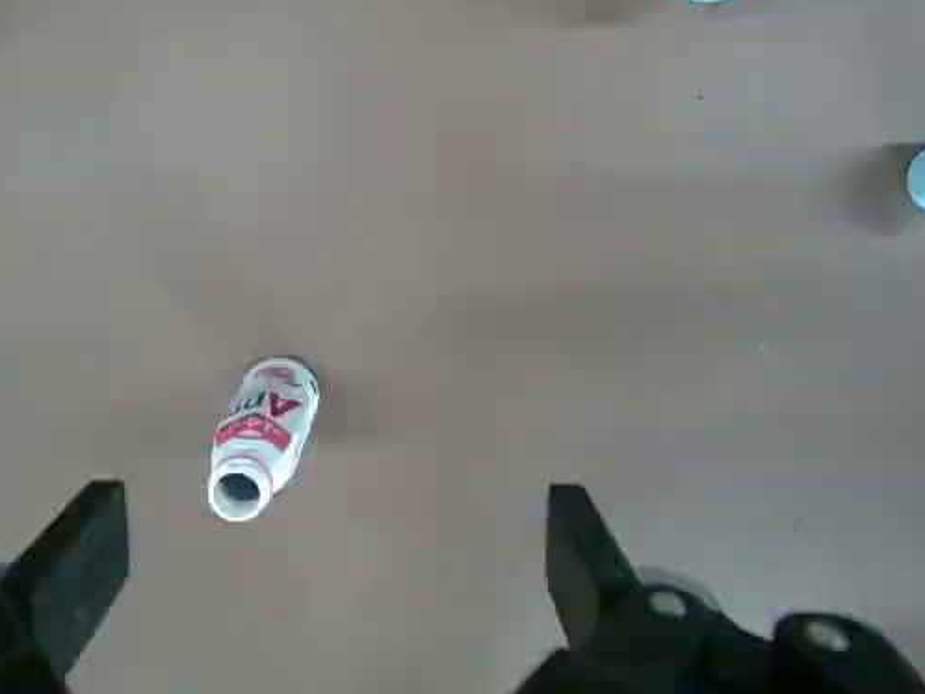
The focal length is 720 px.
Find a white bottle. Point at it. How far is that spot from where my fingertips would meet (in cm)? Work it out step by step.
Where the fingertips would meet: pixel (342, 494), depth ≈ 15.6 cm
White bottle: pixel (259, 444), depth ≈ 47.3 cm
Forward = object depth − fingertip depth = 47.3 − 15.6 = 31.7 cm
Right of the fingertips ≈ -7.1 cm
Down from the fingertips ≈ 7.0 cm
Total distance = √(forward² + right² + down²) = √(31.7² + (-7.1)² + 7.0²) = 33.2 cm
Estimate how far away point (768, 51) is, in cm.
59.0
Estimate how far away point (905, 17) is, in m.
0.585
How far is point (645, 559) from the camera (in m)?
0.661
